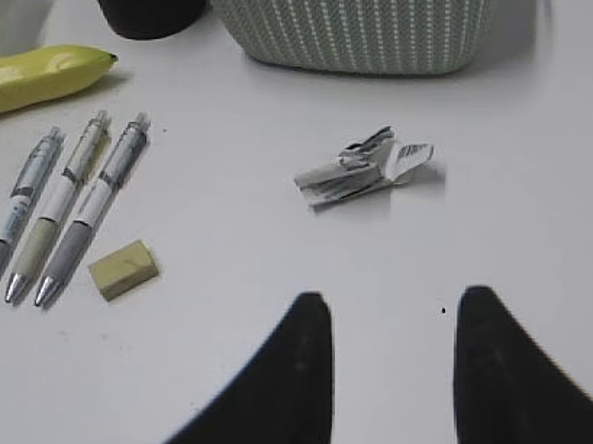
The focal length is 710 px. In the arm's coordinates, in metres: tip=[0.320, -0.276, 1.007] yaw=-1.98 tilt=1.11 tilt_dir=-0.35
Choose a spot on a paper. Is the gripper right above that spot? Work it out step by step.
Paper: at (361, 166)
Spot straight below the gripper: below the image
Offset right in the image ≈ -0.035 m
Offset up in the image ≈ 0.215 m
Image right, in the arm's axes = (cos(yaw), sin(yaw)) = (cos(-1.98), sin(-1.98)) = (-0.398, -0.917)
Image up, in the arm's axes = (-sin(yaw), cos(yaw)) = (0.917, -0.398)
Move = offset right · image right + offset up · image up = -0.035 · (-0.398, -0.917) + 0.215 · (0.917, -0.398) = (0.211, -0.053) m
New position = tip + move = (0.320, -0.276) + (0.211, -0.053) = (0.531, -0.329) m
Length of the move = √(0.211² + (-0.053)²) = 0.218 m
Lined up (within 0.02 m)? 0.218 ≥ 0.02, so no
